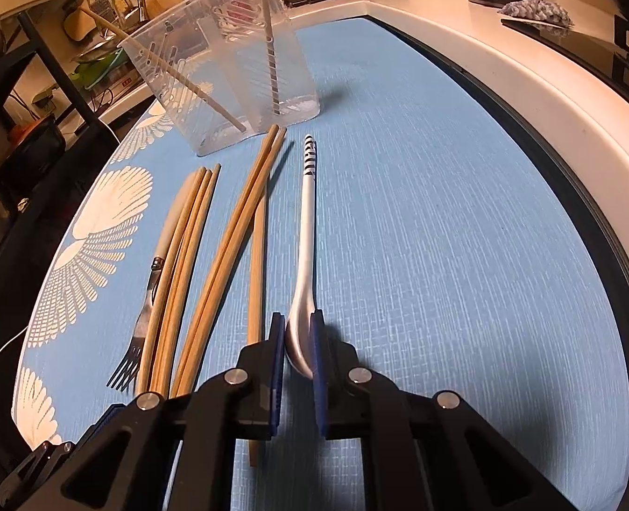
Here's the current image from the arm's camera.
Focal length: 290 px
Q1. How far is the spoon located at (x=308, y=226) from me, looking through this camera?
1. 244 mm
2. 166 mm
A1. 2. 166 mm

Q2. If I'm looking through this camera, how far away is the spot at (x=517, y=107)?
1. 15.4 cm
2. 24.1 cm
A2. 1. 15.4 cm

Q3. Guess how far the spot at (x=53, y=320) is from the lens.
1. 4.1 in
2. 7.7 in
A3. 2. 7.7 in

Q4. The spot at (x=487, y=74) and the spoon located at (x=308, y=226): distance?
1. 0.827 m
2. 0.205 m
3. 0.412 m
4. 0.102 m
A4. 2. 0.205 m

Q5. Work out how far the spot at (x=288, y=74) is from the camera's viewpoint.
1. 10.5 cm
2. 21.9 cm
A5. 2. 21.9 cm

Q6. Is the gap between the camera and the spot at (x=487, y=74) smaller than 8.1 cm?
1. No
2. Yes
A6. 1. No

